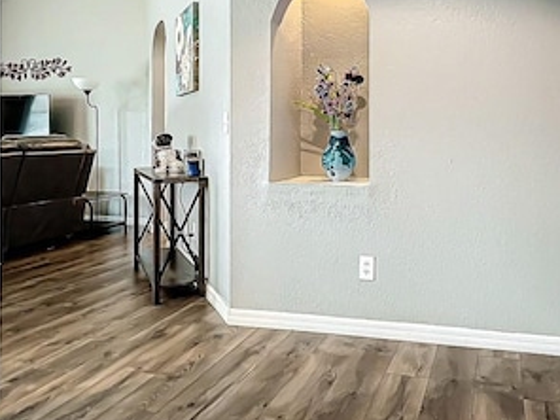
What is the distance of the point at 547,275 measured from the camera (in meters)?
2.88

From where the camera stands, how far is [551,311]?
2.89m

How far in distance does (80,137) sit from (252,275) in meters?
4.75

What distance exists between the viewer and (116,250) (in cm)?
576

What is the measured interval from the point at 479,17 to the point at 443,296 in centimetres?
134

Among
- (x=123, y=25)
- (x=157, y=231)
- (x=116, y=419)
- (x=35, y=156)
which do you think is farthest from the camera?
(x=123, y=25)

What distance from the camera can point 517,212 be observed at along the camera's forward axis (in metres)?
2.88

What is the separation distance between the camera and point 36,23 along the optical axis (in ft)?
24.6

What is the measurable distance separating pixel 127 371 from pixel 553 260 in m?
1.93

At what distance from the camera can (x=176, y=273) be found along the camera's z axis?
4.43m

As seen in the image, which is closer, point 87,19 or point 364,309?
point 364,309

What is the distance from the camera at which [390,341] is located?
123 inches

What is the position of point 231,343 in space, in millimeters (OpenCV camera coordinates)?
(-211, 616, 3182)

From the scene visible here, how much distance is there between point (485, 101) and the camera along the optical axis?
285cm

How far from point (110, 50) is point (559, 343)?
5879mm

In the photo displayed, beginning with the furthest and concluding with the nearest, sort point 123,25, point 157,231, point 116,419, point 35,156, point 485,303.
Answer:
point 123,25, point 35,156, point 157,231, point 485,303, point 116,419

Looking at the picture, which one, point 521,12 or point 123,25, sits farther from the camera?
point 123,25

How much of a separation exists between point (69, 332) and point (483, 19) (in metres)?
2.57

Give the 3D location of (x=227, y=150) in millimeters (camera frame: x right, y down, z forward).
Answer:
(-266, -327, 3443)

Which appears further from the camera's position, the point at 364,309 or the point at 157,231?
the point at 157,231

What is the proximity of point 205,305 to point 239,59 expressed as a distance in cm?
144

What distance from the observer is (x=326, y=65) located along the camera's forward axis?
11.6 feet

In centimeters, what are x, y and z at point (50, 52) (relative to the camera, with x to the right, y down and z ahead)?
(-258, -182, 747)
